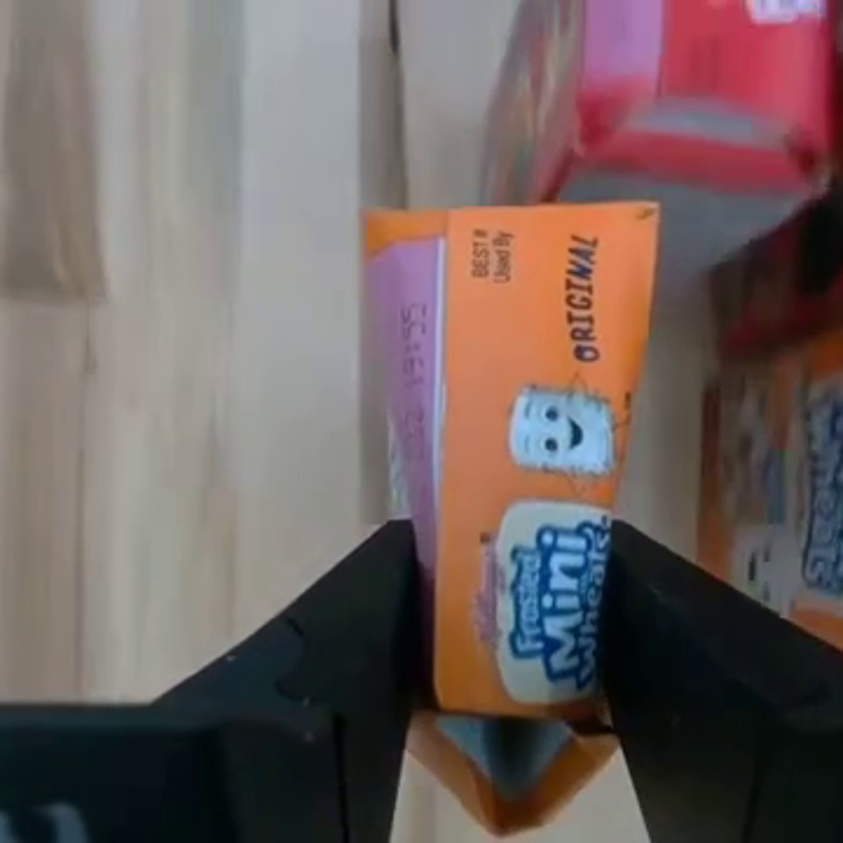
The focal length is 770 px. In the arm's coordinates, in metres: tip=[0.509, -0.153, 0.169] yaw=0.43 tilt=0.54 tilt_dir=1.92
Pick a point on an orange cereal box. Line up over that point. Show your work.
Orange cereal box: at (516, 469)
Going straight down, the gripper lands at: (501, 555)
Gap right in the picture ≈ -0.003 m
Gap up in the picture ≈ 0.009 m
Picture right, in the arm's axes = (cos(yaw), sin(yaw)) = (cos(0.43), sin(0.43)) = (0.909, 0.417)
Picture up, in the arm's axes = (-sin(yaw), cos(yaw)) = (-0.417, 0.909)
Move = gap right · picture right + gap up · picture up = -0.003 · (0.909, 0.417) + 0.009 · (-0.417, 0.909) = (-0.006, 0.007) m
New position = tip + move = (0.509, -0.153) + (-0.006, 0.007) = (0.503, -0.146) m
Distance to move = √((-0.006)² + 0.007²) = 0.009 m
Lined up before moving (within 0.02 m)? 0.009 < 0.02, so yes
